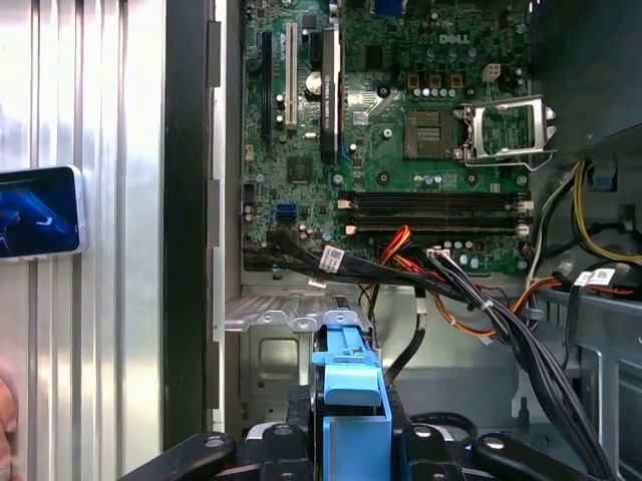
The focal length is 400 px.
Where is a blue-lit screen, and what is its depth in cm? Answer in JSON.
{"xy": [40, 212], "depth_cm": 34.6}
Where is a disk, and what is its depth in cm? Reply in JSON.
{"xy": [351, 422], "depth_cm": 11.7}
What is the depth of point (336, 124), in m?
0.27
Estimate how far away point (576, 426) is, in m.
0.23
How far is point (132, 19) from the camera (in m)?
0.36
